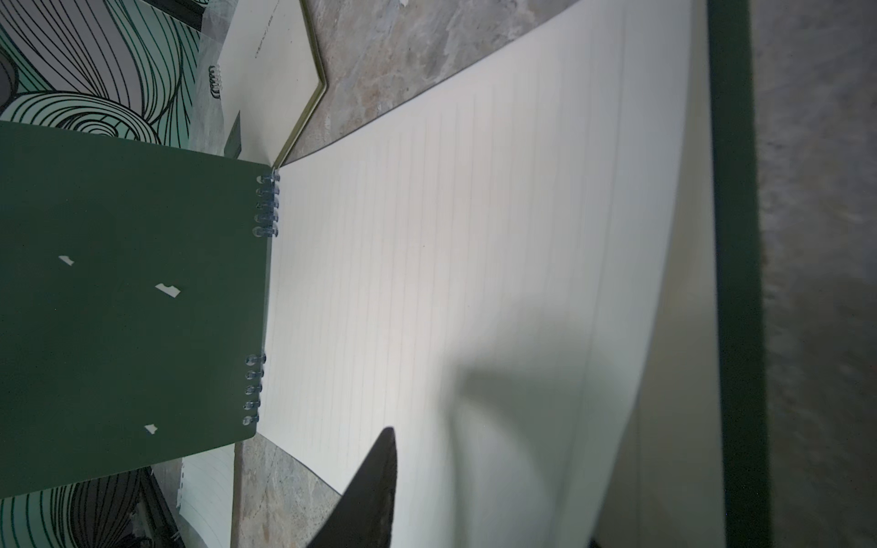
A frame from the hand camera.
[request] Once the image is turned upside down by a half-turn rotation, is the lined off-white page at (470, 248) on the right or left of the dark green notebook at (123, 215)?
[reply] left
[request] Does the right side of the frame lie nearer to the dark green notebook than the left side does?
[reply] no
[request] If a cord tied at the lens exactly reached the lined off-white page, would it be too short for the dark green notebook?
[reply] yes
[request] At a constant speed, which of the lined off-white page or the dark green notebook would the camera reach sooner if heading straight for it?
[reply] the lined off-white page
